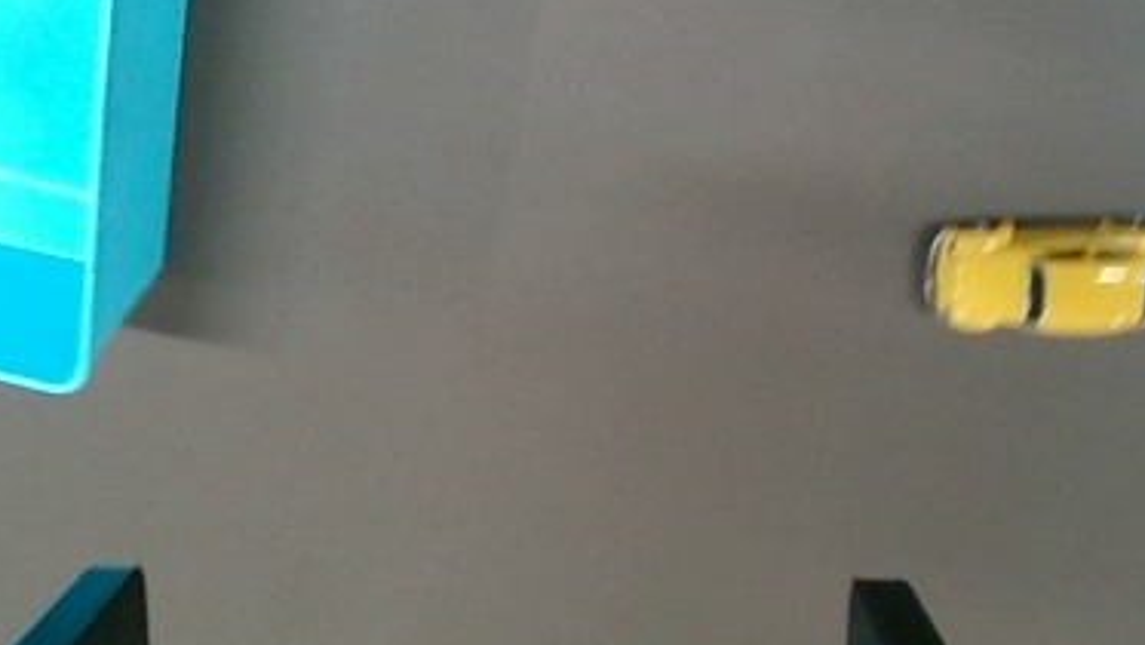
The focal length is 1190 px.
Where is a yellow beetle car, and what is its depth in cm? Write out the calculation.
Location: (1072, 274)
Opposite edges: (1057, 219), (1057, 333)
Apparent span = 333 - 219 = 114 px
Real span: about 5.1 cm
Depth = focal length * real span / apparent span = 1190 * 5.1 / 114 = 53.2 cm
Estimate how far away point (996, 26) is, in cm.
51.4
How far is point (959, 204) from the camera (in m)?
0.541
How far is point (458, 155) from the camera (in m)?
0.552
